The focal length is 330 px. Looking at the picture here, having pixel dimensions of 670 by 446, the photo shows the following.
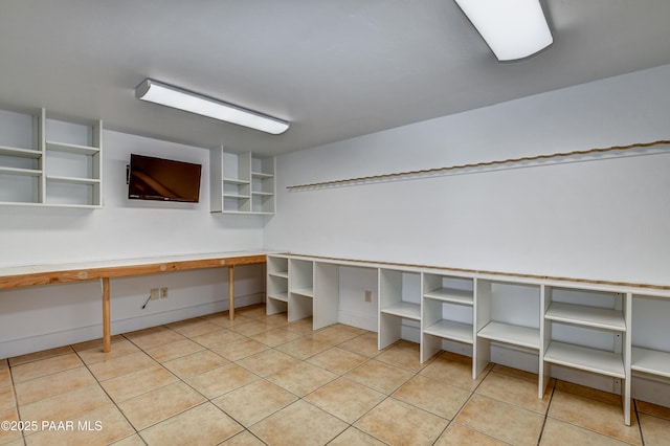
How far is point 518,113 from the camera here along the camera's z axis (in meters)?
2.91

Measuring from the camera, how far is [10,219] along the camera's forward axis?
318 centimetres

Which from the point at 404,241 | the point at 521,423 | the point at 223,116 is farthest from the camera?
the point at 404,241

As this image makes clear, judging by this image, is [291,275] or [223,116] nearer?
[223,116]

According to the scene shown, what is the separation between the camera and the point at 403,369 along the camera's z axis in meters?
2.97

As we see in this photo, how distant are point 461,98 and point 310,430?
280cm

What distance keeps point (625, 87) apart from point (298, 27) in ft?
7.95

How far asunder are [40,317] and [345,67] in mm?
3832

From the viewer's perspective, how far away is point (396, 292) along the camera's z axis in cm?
366

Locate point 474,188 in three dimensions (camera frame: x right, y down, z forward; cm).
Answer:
(133, -32, 317)

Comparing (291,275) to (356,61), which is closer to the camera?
(356,61)

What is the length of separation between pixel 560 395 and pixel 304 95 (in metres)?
3.08

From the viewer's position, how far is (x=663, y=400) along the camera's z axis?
93.0 inches

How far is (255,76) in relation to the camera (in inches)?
95.4

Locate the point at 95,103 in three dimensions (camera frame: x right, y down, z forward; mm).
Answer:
(-2112, -1058, 2939)

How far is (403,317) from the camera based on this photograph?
11.3 ft

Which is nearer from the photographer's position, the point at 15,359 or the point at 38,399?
the point at 38,399

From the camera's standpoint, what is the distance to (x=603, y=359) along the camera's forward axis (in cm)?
241

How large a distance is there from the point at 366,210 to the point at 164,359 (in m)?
2.61

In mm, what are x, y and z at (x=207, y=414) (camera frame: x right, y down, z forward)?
(-860, 1291, 2250)

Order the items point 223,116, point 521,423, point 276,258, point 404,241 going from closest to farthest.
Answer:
point 521,423 < point 223,116 < point 404,241 < point 276,258

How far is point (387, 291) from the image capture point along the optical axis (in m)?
3.52

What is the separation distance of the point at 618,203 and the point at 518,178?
2.32ft
